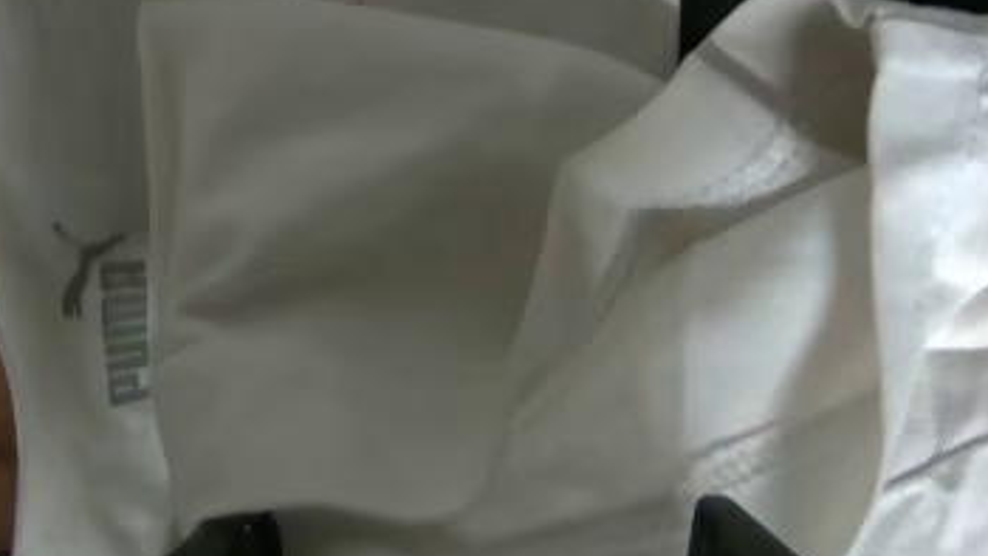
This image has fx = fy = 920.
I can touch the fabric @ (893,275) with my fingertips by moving six centimetres to the right, one centimetre up and four centimetres forward.
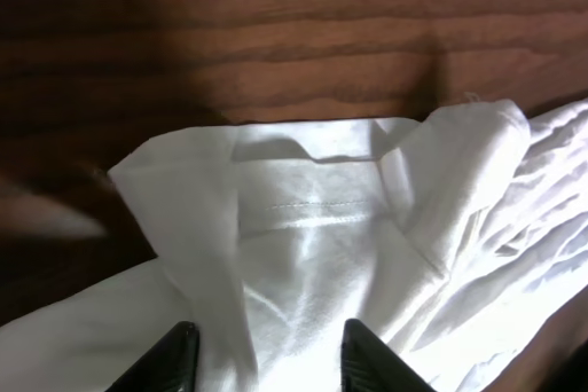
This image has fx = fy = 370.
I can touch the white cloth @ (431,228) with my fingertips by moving six centimetres to the right, one centimetre up and five centimetres forward.
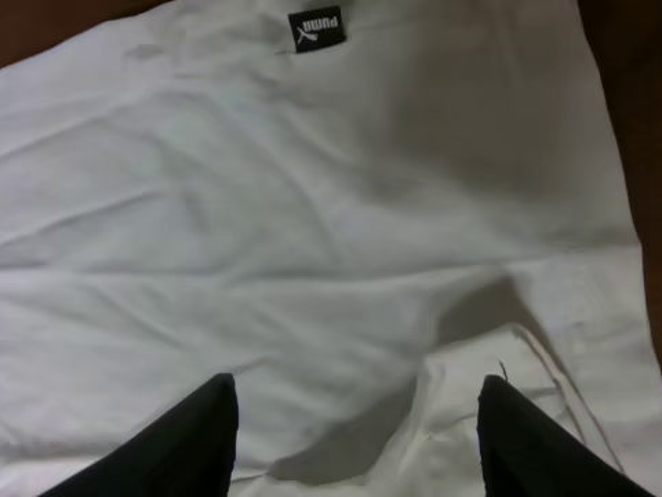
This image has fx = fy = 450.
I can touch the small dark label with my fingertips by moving one centimetre to the left, eight centimetres up and nine centimetres forward.
